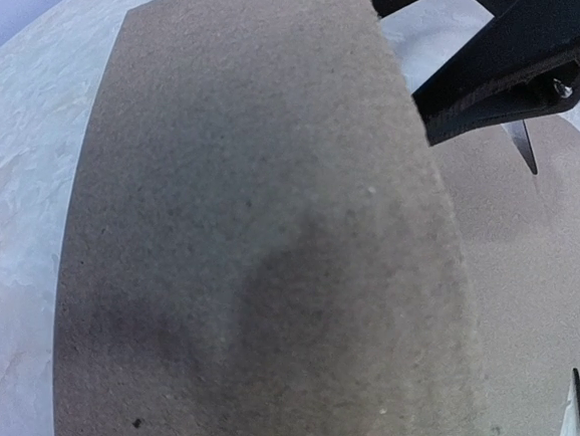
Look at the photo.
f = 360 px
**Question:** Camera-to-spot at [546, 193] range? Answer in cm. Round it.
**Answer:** Approx. 15 centimetres

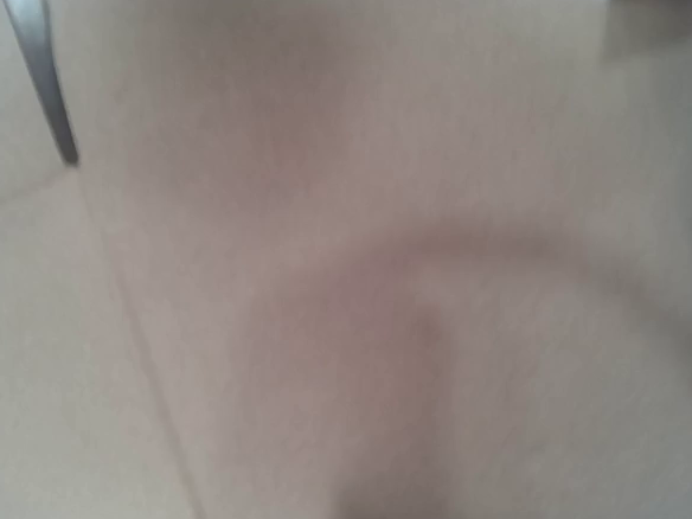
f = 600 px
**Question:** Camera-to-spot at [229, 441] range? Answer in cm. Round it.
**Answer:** Approx. 11 centimetres

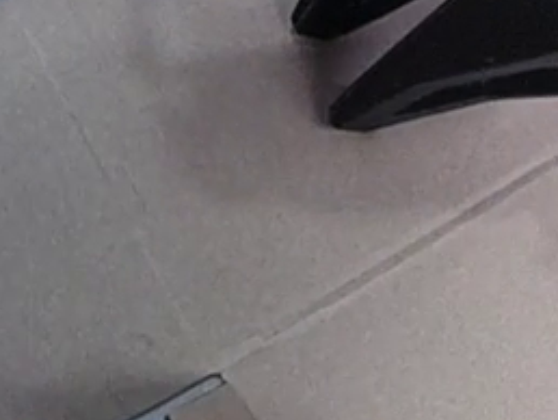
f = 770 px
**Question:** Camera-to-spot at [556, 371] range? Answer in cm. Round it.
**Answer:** Approx. 18 centimetres

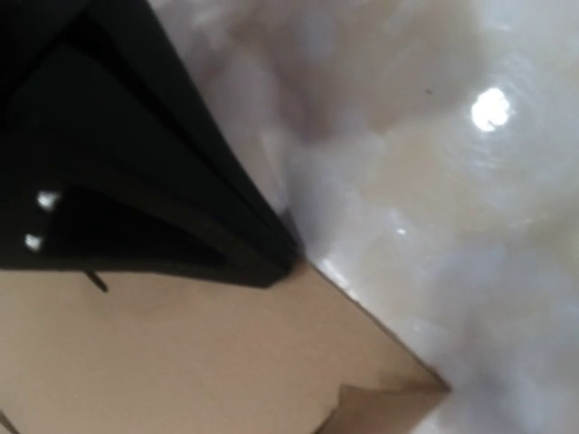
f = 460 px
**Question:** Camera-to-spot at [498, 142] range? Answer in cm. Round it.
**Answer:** Approx. 11 centimetres

